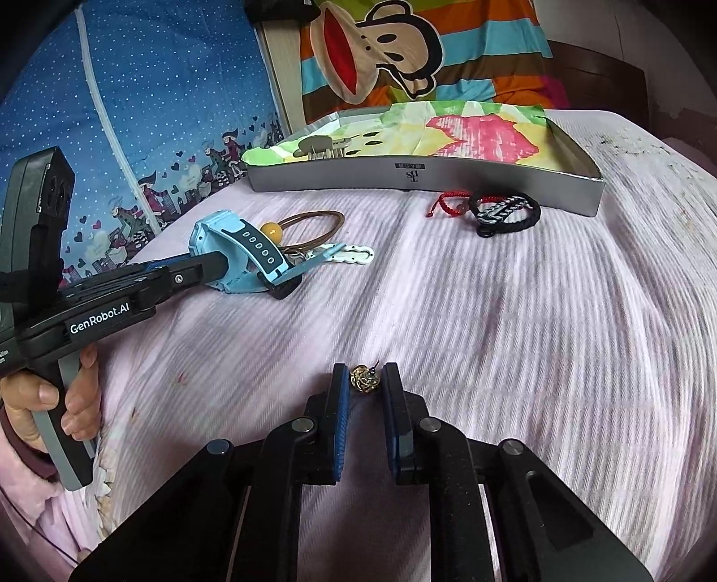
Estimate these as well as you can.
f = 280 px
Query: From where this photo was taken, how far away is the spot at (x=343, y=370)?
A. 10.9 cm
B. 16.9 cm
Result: A
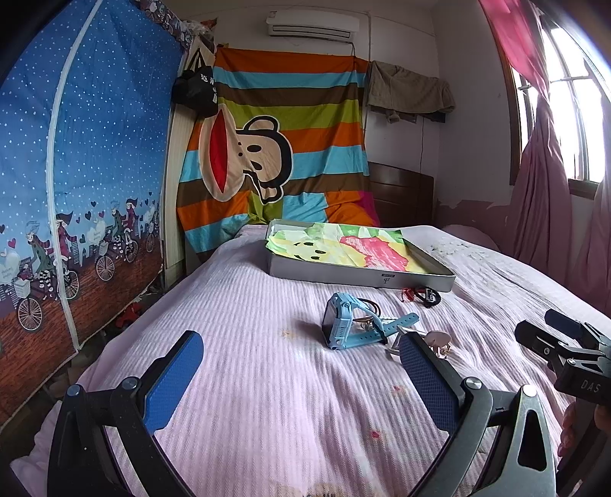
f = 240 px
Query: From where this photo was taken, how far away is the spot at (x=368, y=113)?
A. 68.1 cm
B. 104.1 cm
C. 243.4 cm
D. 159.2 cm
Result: D
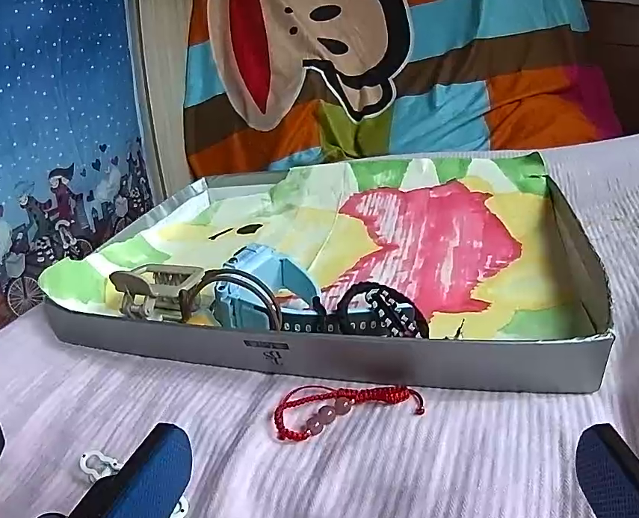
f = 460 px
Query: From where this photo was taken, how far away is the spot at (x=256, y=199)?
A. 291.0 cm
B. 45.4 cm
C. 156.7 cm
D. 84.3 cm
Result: B
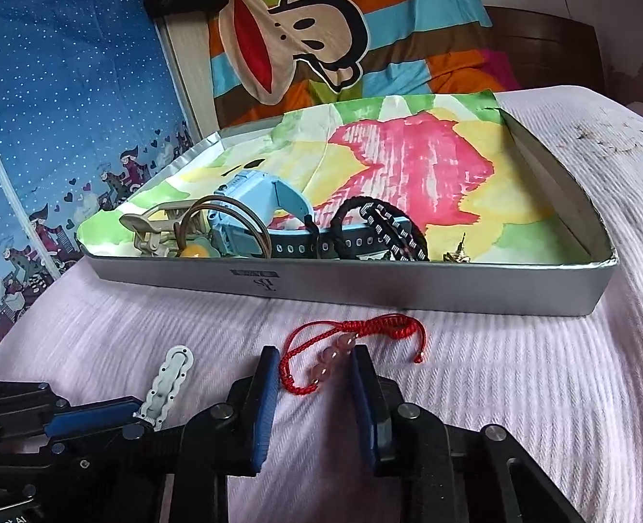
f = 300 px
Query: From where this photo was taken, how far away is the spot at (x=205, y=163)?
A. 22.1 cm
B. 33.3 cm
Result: B
